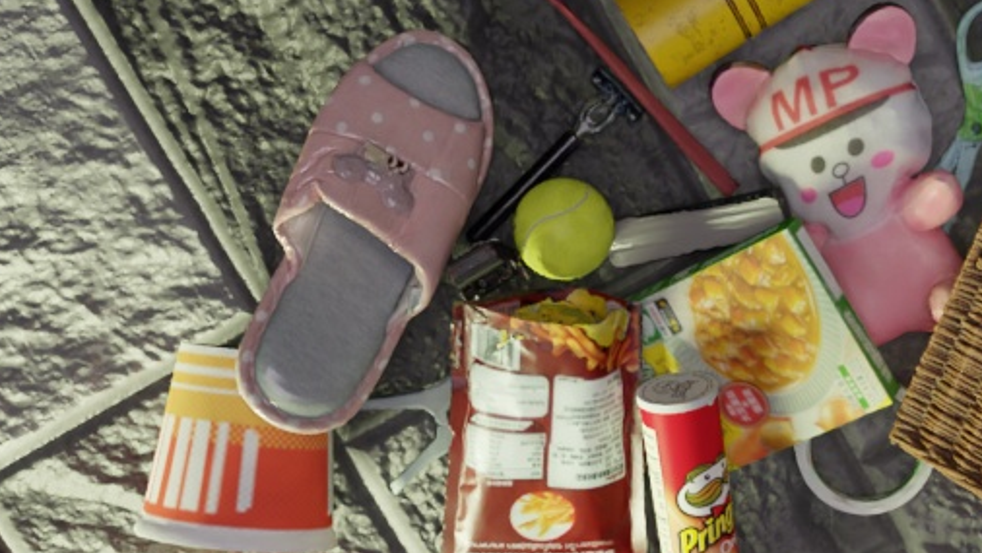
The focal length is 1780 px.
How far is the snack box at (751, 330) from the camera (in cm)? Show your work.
Edge pixels: (701, 261), (805, 442)
True size ≈ 13.4 cm
Size in pixels = √((805 - 701)² + (442 - 261)²) = 209 px
Depth = focal length · true size / size in pixels = 1780 · 13.4 / 209 = 114.1 cm
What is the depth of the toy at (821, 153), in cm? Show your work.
Edge pixels: (805, 47), (921, 334)
True size ≈ 19.8 cm
Size in pixels = √((921 - 805)² + (334 - 47)²) = 310 px
Depth = focal length · true size / size in pixels = 1780 · 19.8 / 310 = 113.7 cm
